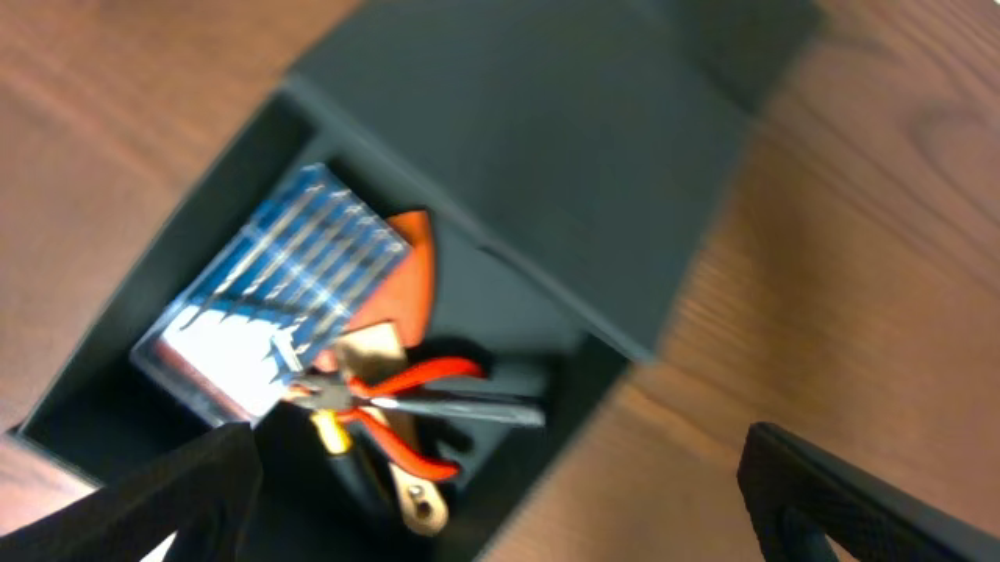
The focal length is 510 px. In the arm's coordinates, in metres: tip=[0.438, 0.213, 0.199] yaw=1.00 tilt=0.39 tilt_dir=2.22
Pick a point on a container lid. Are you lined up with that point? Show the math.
Container lid: at (553, 110)
Going straight down, the gripper lands at: (447, 318)
Gap right in the picture ≈ 0.050 m
Gap up in the picture ≈ 0.108 m
Picture right, in the arm's axes = (cos(yaw), sin(yaw)) = (cos(1.00), sin(1.00)) = (0.540, 0.841)
Picture up, in the arm's axes = (-sin(yaw), cos(yaw)) = (-0.841, 0.540)
Move = gap right × picture right + gap up × picture up = 0.050 × (0.540, 0.841) + 0.108 × (-0.841, 0.540) = (-0.064, 0.100) m
Target = tip + move = (0.438, 0.213) + (-0.064, 0.100) = (0.374, 0.313) m
Distance to move = √((-0.064)² + 0.100²) = 0.119 m
Lined up (within 0.02 m)? 0.119 ≥ 0.02, so no
